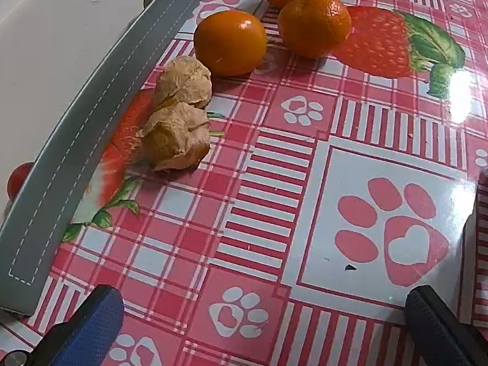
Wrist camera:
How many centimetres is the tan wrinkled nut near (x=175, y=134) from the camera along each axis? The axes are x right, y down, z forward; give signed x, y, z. (-3.2, -2.0, 12.1)
